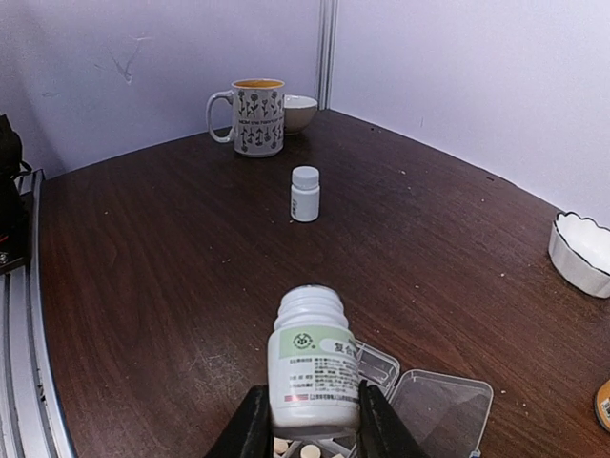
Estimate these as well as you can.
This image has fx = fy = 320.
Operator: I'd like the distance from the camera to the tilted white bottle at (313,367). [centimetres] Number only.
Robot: 8.3
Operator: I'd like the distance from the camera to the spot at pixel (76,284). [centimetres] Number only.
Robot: 26.2
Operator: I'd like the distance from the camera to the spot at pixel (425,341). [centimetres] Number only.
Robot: 24.5
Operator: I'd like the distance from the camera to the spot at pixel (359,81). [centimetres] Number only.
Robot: 75.7
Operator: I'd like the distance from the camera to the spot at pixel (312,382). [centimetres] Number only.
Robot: 7.9
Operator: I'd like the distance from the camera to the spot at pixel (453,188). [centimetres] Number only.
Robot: 48.0
